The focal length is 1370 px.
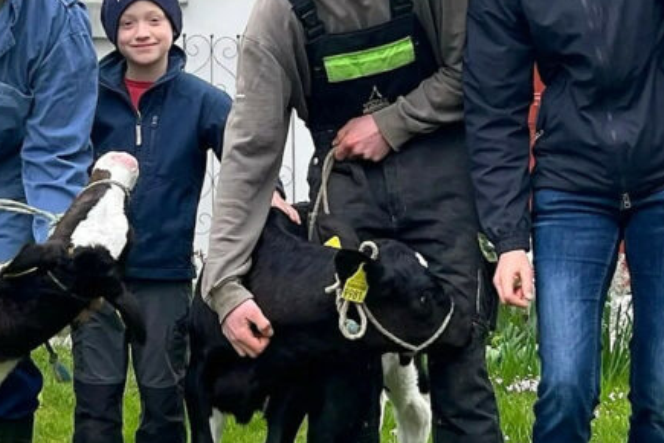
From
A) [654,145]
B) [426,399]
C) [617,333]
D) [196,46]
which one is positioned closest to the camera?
[654,145]

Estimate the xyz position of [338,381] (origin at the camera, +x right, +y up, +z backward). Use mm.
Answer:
(18, -488, -4188)

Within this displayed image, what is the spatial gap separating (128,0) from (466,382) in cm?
186

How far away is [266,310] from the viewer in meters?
4.00

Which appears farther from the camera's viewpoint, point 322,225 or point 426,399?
point 426,399

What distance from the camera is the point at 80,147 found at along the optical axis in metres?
4.30

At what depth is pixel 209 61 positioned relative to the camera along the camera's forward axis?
30.9ft

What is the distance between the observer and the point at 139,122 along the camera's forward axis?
4.88 metres

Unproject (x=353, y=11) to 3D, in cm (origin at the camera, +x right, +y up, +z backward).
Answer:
(6, 62, -405)

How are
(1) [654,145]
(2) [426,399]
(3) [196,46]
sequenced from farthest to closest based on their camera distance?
(3) [196,46]
(2) [426,399]
(1) [654,145]

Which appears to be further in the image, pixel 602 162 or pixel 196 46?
pixel 196 46

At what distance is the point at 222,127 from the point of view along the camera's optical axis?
4912 millimetres

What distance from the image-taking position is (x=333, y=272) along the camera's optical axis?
395cm

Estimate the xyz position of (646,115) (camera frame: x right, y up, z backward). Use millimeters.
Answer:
(865, 293, -3810)

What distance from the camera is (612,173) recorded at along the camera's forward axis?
3837 millimetres

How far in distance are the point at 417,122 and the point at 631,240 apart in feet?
2.29

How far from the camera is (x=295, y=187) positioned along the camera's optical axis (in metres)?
9.15

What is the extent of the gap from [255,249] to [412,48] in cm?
77

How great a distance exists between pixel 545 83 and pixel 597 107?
0.64 feet

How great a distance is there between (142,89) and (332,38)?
111 cm

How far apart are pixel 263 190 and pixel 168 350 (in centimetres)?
99

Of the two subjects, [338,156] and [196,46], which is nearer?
[338,156]

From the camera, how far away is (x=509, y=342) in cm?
722
